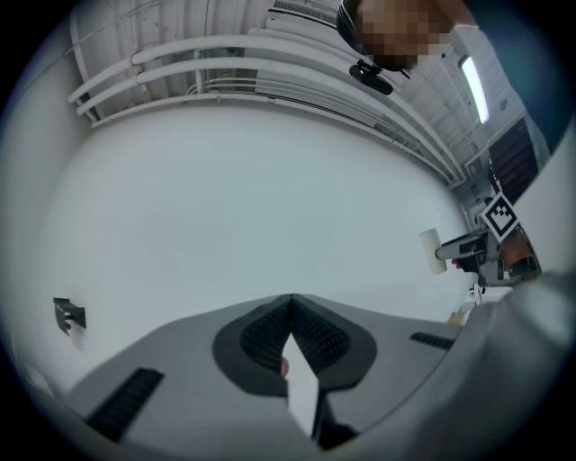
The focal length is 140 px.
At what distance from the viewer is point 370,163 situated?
871mm

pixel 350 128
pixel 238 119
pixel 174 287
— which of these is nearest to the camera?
pixel 174 287

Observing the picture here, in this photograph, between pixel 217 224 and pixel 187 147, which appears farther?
pixel 187 147

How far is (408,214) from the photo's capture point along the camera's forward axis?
0.791m

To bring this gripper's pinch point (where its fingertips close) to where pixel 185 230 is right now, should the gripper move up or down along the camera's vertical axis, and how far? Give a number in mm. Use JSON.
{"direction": "up", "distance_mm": 46}

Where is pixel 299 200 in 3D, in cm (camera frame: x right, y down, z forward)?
(4.5, -12.2, 56.8)

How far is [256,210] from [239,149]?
0.351m

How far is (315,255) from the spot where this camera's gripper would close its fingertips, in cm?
40.2

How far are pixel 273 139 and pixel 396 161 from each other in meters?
1.258

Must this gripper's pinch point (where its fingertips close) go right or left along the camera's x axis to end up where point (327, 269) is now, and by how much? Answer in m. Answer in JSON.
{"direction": "right", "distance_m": 0.137}

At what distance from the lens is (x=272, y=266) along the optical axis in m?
0.443

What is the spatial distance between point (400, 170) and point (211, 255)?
161.1cm

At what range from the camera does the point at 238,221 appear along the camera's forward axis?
468mm

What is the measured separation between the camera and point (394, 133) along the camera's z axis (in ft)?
3.555

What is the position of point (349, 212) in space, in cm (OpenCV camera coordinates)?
(29.6, -8.2, 62.3)

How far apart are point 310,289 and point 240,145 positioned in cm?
72.7

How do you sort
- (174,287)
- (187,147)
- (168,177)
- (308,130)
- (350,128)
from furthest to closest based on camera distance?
(350,128) > (308,130) > (187,147) > (168,177) > (174,287)

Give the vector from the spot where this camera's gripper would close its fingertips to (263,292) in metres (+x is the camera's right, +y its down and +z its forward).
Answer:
(-0.089, 0.149, 0.296)

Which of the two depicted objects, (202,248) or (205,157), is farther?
(205,157)

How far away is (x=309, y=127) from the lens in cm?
82.9

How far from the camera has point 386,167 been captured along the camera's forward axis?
3.097 feet

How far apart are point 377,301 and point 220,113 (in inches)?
54.07

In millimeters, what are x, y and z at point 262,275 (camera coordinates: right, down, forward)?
(-85, 151, 425)

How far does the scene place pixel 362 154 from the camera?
2.906 ft

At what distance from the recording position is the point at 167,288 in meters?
0.326

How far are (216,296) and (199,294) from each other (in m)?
0.055

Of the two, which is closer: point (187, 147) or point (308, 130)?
point (187, 147)
